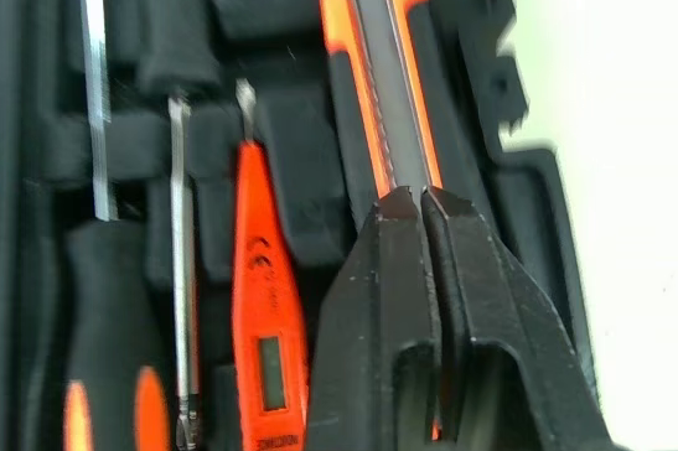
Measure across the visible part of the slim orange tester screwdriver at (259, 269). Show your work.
Actual span ~ 1.6 cm
Edges: (233, 271), (293, 267)
Span in pixels = sqrt((293 - 233)**2 + (271 - 267)**2) = 60 px
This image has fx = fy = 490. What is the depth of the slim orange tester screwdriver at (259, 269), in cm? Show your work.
Depth = focal length * actual span / span in pixels = 490 * 1.6 / 60 = 13.1 cm
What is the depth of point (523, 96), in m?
0.13
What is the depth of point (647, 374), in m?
0.14
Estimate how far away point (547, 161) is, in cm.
12.8
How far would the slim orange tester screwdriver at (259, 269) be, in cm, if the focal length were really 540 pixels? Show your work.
Depth = focal length * actual span / span in pixels = 540 * 1.6 / 60 = 14.4 cm
